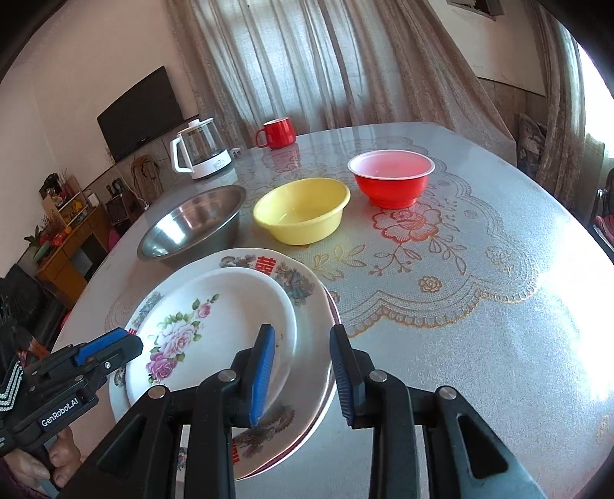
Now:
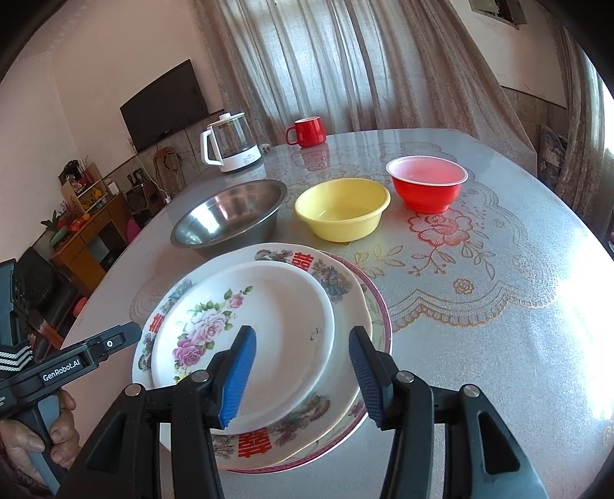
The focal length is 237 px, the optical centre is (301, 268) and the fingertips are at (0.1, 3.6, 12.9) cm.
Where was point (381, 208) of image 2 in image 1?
[339, 207]
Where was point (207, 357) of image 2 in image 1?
[177, 369]
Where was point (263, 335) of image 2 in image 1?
[230, 344]
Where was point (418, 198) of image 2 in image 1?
[382, 194]
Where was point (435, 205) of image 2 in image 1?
[401, 200]
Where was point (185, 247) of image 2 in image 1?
[152, 260]
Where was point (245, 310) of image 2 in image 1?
[212, 319]
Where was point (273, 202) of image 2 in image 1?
[232, 208]
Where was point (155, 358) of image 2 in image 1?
[129, 373]
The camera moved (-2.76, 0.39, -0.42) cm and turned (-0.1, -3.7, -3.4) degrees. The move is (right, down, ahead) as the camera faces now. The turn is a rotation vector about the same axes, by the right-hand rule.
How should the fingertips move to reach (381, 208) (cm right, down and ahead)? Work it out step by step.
Match in image 1: (339, 207)
Lens distortion: too large to triangulate
Estimated depth ~ 23.5 cm
Right of the camera ~ 8.4 cm
Down from the camera ~ -6.4 cm
Offset = (right, down, depth) - fingertips = (8.4, -6.4, 23.5) - (0.1, 3.6, 12.9) = (8.3, -10.0, 10.6) cm
Would closing now pinch that exact spot? no
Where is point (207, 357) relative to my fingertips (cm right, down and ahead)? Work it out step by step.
Match in image 1: (177, 369)
Lens distortion: too large to triangulate
Estimated depth ~ 17.6 cm
Right of the camera ~ -7.9 cm
Down from the camera ~ 7.4 cm
Offset = (right, down, depth) - fingertips = (-7.9, 7.4, 17.6) - (0.1, 3.6, 12.9) = (-8.0, 3.8, 4.7) cm
Would closing now pinch that exact spot? no
